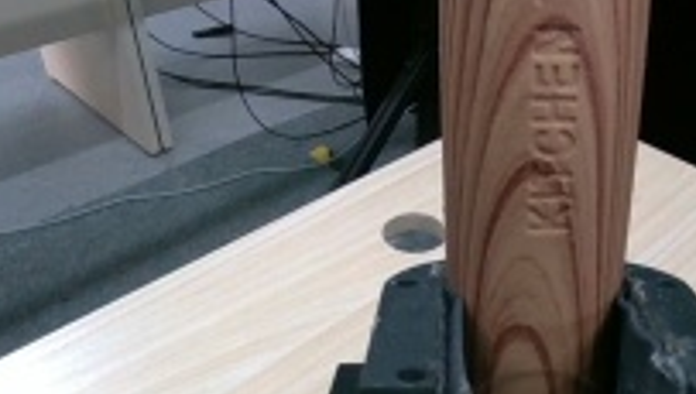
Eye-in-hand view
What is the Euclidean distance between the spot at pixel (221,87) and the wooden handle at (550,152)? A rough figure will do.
7 feet
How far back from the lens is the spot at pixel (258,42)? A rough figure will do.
8 feet
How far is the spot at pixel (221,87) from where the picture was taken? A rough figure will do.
7 feet
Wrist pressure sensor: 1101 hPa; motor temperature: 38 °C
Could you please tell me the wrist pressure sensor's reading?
1101 hPa
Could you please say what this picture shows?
A piece of wood with raised or carved lettering is held between the dark jaws of a gripper above a light wood-grain table.
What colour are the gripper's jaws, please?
Dark blue-grey
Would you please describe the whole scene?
In the foreground, a gripper with dark jaws holds an upright wooden piece with lettering on it, over a pale wood-grain tabletop that has a round hole in it. Beyond the table, several cables run across a grey floor, with a small yellow item among them. Part of another pale piece of furniture stands at the upper left.
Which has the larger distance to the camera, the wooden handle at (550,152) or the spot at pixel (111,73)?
the spot at pixel (111,73)
